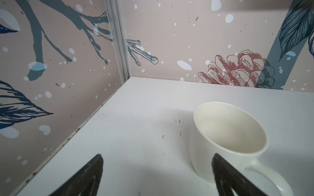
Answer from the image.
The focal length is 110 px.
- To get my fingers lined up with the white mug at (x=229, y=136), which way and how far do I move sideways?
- Right by 11.8 centimetres.
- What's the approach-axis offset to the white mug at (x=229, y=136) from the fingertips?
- 6.7 centimetres.
